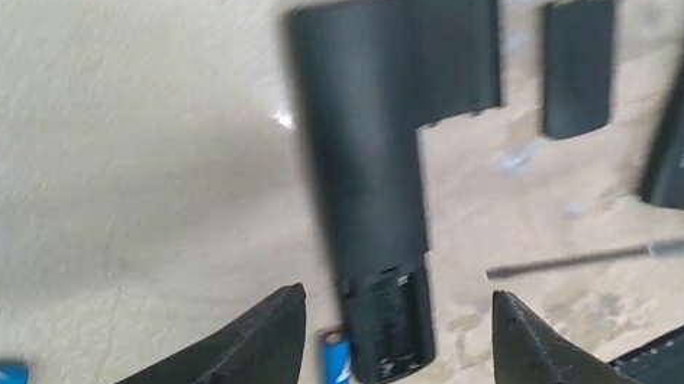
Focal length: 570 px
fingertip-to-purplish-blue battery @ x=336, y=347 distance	78 millimeters.
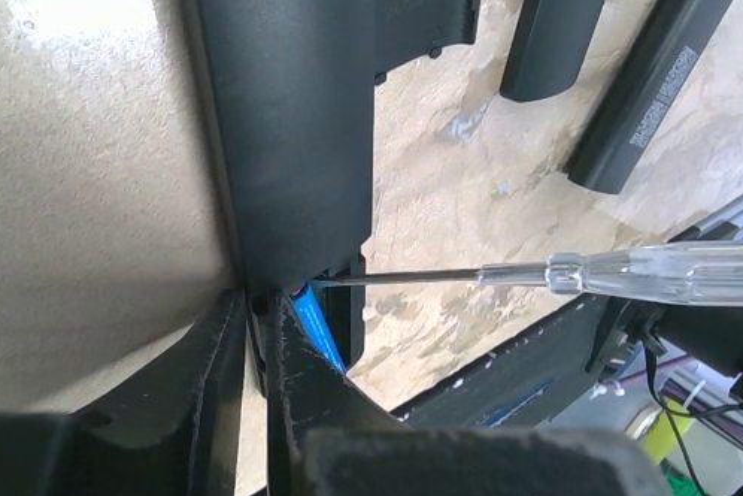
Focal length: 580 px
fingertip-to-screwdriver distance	96 millimeters.
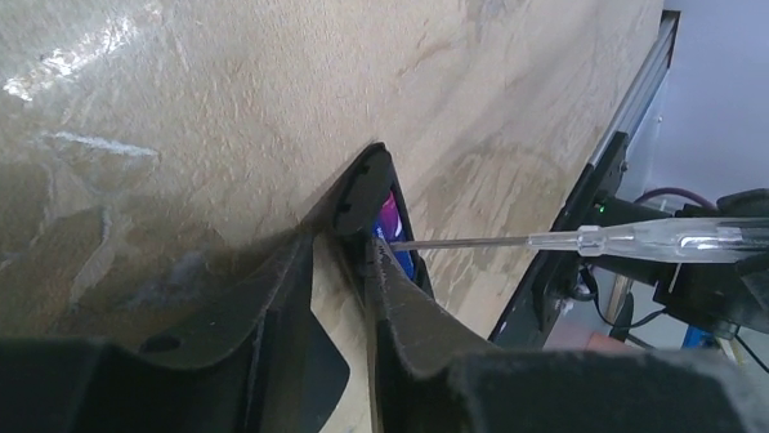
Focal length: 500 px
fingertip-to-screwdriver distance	99 millimeters.
